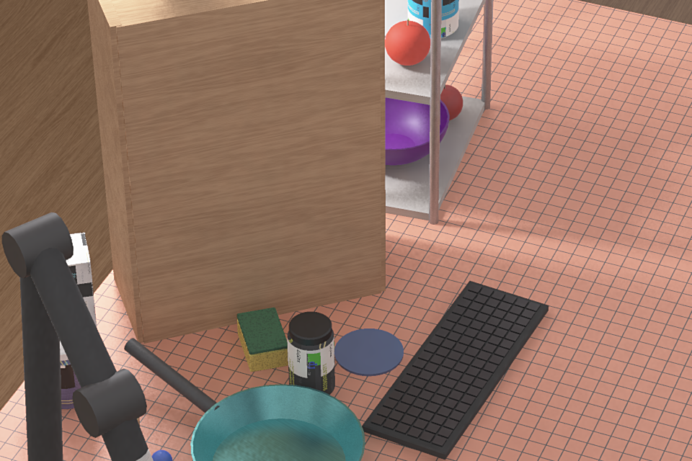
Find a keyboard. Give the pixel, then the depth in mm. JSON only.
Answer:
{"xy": [455, 369], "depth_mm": 3414}

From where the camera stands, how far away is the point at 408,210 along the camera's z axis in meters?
3.71

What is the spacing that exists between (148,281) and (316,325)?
0.874 feet

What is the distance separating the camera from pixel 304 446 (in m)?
3.31

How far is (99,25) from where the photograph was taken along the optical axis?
3.23 meters

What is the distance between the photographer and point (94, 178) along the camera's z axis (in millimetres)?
5233

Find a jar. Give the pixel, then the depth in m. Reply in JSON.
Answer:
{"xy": [311, 351], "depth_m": 3.325}

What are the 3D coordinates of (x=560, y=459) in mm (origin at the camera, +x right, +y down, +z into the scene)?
(297, 318, 3289)

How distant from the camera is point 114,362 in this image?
3.46 meters

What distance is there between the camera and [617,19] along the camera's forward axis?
13.632 feet

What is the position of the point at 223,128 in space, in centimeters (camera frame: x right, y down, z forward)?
(-17.1, -14.2, 330.1)

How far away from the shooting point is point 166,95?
127.48 inches

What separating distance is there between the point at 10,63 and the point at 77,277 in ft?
7.70

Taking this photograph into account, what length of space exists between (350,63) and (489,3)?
57.8 centimetres

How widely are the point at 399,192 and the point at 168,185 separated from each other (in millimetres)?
534

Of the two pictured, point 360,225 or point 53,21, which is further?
point 53,21

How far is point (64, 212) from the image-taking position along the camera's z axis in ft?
16.85

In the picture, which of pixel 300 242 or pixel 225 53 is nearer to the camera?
pixel 225 53
